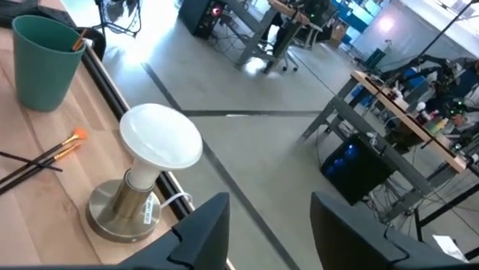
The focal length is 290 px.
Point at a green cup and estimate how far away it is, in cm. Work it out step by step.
Location: (47, 61)
Opposite edges: (48, 19), (51, 110)
Size in pixels = sqrt((51 - 48)**2 + (110 - 19)**2) = 91 px
Physical size ~ 13.5 cm
Distance = focal length * physical size / size in pixels = 290 * 13.5 / 91 = 43.0 cm
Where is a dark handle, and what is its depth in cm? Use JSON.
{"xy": [92, 35], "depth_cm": 63.6}
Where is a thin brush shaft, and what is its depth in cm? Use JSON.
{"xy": [54, 149], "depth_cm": 42.0}
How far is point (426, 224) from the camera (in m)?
2.775
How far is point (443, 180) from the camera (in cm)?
238.9
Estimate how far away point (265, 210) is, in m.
1.948
